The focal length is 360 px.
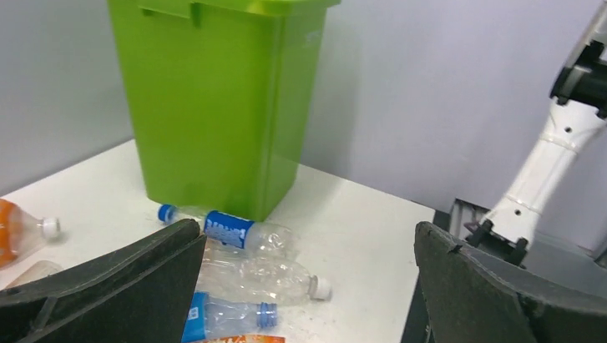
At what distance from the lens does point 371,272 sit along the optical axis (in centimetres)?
58.7

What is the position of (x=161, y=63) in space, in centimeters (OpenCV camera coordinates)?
(-19.7, -15.0, 51.5)

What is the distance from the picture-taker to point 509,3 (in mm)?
625

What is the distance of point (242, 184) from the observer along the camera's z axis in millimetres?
582

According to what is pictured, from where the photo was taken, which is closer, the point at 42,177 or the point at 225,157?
the point at 225,157

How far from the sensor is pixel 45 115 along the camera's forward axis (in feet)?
2.216

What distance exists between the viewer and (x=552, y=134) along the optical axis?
0.442m

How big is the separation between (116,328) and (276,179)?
0.564 m

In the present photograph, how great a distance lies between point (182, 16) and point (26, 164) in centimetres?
44.9

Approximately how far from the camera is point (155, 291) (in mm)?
108

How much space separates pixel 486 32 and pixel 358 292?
20.56 inches

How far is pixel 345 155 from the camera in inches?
34.77

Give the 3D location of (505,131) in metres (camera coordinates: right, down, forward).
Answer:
(0.406, -0.080, 0.708)

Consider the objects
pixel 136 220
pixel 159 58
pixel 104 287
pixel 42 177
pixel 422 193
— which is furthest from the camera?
pixel 422 193

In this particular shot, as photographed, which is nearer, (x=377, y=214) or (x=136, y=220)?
(x=136, y=220)

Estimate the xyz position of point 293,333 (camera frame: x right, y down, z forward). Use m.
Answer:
(-0.013, 0.216, 0.473)

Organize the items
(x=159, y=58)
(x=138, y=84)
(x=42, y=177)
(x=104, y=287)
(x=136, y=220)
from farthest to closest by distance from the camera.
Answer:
(x=42, y=177)
(x=136, y=220)
(x=138, y=84)
(x=159, y=58)
(x=104, y=287)

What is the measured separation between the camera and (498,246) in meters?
0.442

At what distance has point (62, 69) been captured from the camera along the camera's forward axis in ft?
2.224

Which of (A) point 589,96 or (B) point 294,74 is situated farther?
(B) point 294,74

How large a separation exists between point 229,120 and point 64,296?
0.465m

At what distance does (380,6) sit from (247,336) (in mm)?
640

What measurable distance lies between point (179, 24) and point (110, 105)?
0.415 m
